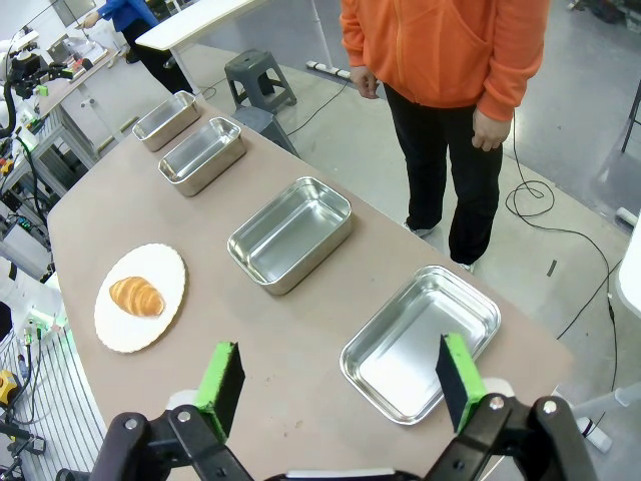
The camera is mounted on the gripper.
Question: distance the spot at (x=282, y=205) and the spot at (x=96, y=264)
In mm, please.
Answer: 468

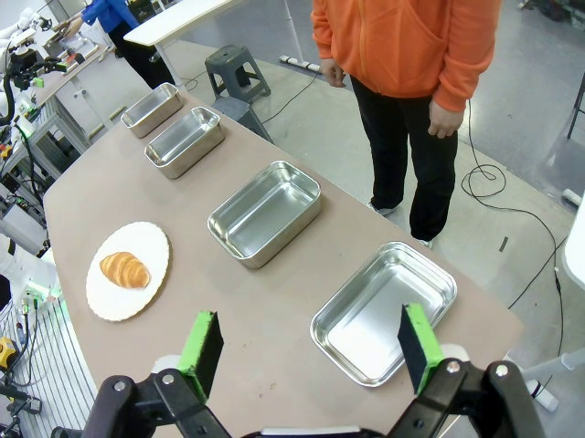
Question: distance the spot at (x=198, y=59) and the spot at (x=301, y=43)
In mm, please.
Answer: 1126

